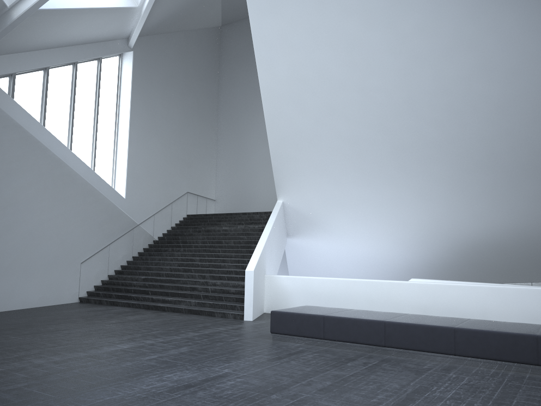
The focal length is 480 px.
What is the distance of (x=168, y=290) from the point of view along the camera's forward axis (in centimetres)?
1501

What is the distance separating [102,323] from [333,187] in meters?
8.30

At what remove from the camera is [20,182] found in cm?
1361

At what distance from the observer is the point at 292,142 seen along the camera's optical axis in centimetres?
1538

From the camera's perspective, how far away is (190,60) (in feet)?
78.8

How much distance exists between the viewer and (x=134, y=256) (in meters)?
18.8

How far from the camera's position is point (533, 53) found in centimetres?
949

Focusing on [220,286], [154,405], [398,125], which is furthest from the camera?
[220,286]

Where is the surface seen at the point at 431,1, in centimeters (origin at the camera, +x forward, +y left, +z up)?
(983, -327, 410)

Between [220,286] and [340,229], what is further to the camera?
[340,229]

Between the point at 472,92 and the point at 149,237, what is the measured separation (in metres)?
13.9

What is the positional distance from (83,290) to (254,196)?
11.2m

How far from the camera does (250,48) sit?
86.9 feet

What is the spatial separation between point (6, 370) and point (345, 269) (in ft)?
47.1

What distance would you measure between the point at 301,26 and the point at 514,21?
192 inches

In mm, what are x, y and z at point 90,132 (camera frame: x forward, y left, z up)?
(17502, 6499, 2560)

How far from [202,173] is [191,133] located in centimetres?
226

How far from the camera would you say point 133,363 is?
716 cm

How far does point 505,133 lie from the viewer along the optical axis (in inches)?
436

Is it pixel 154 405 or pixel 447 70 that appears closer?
pixel 154 405

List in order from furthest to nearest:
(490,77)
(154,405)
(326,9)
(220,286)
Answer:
(220,286) → (326,9) → (490,77) → (154,405)

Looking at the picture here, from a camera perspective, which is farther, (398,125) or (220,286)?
(220,286)

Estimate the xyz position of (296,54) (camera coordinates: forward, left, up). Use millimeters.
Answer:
(12715, -674, 3910)
